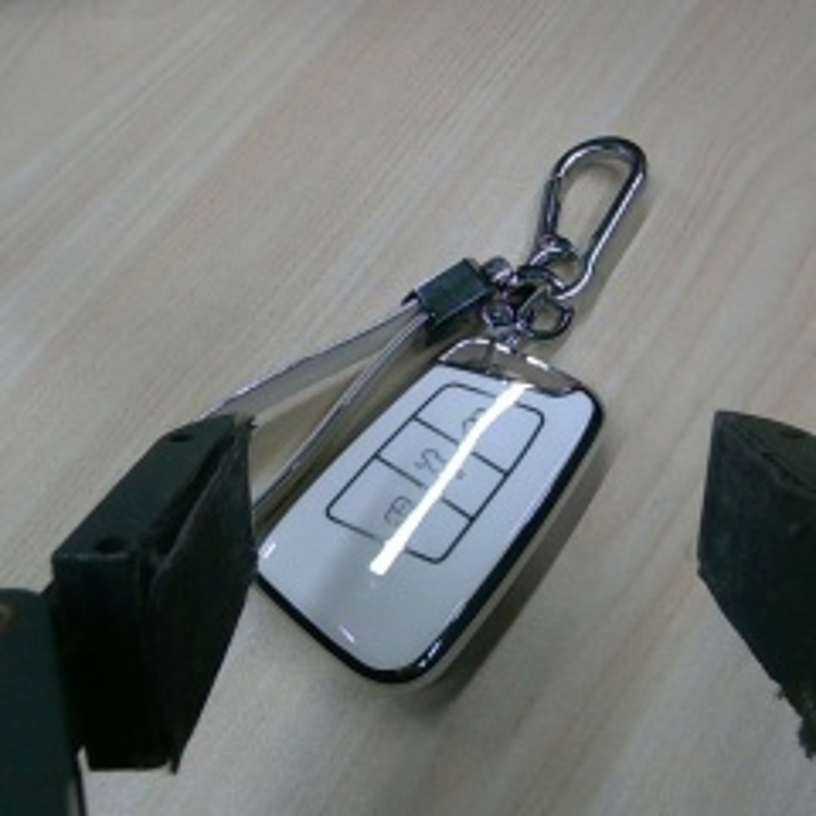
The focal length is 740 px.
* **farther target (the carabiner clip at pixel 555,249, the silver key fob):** The carabiner clip
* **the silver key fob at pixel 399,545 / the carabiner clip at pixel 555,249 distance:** 3 inches
